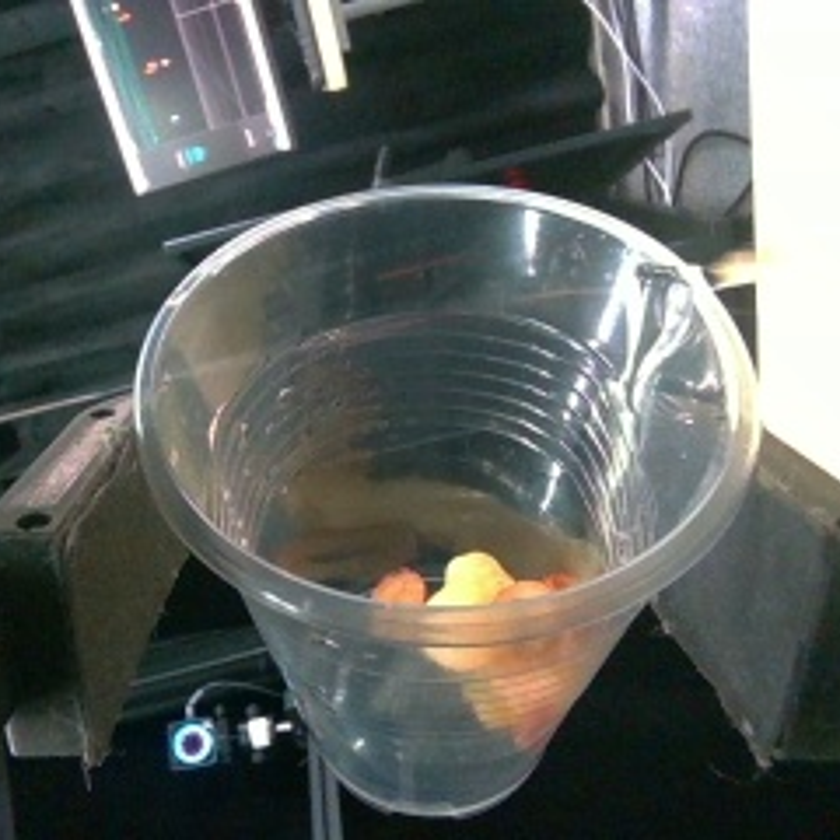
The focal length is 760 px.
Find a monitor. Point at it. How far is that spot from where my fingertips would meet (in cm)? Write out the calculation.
Where the fingertips would meet: at (401, 471), depth ≈ 11.4 cm
Monitor: at (180, 89), depth ≈ 164.3 cm
Forward = object depth - fingertip depth = 164.3 - 11.4 = 152.9 cm
Right of the fingertips ≈ -34.9 cm
Down from the fingertips ≈ -72.7 cm
Straight-line distance = √(forward² + right² + down²) = √(152.9² + (-34.9)² + (-72.7)²) = 172.9 cm
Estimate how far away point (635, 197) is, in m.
1.953
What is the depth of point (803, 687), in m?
0.075
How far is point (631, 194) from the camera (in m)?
1.967
